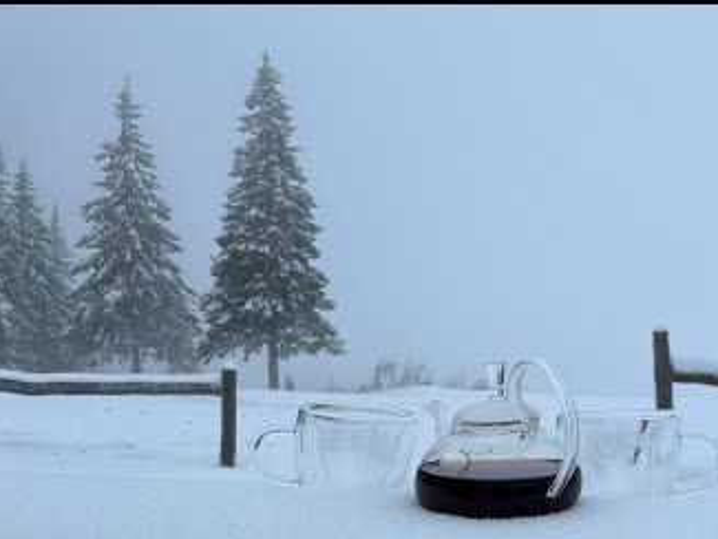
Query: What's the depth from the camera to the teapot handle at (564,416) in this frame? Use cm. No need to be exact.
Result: 87 cm.
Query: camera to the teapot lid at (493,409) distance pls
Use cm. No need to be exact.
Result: 94 cm.
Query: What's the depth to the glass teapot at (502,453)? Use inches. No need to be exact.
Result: 37 in.
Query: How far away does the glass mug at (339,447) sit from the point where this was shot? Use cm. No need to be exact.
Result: 97 cm.
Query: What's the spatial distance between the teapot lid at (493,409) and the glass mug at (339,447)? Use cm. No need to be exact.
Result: 14 cm.
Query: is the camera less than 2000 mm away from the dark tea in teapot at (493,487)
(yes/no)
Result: Yes.
